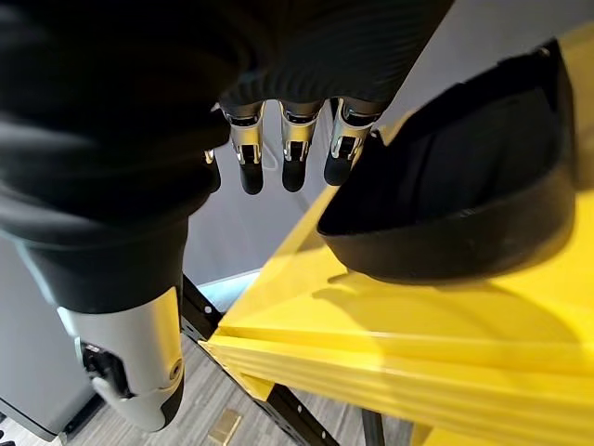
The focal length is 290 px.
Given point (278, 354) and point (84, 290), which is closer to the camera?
point (84, 290)

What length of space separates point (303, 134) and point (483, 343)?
0.439ft

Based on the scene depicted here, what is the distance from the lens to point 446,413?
0.464ft

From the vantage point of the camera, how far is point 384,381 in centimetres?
15.8

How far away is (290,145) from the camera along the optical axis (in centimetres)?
16.9

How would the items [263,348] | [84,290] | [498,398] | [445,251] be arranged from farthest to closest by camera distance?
[263,348] > [445,251] > [498,398] > [84,290]

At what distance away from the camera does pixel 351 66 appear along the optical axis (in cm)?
7.9

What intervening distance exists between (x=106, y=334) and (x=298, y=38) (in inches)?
3.34

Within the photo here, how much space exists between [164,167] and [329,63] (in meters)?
0.052

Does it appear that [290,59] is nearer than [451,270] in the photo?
Yes

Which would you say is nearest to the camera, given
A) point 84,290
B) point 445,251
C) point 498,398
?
point 84,290

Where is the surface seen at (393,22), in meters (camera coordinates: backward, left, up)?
(-0.066, -0.025, 0.049)

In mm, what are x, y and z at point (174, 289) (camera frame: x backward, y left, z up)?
(-78, 28, -14)

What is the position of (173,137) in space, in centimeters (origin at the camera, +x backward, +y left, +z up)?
(-5.4, 2.0, 1.8)

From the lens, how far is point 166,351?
83mm

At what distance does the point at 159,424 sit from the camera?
0.096 meters

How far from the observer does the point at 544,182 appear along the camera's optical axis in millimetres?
140

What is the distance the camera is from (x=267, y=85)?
0.084 m

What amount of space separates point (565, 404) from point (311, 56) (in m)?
0.145

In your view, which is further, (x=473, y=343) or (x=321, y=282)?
(x=321, y=282)

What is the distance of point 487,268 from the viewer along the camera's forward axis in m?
0.163

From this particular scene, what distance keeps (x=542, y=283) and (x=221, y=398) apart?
1.016 metres
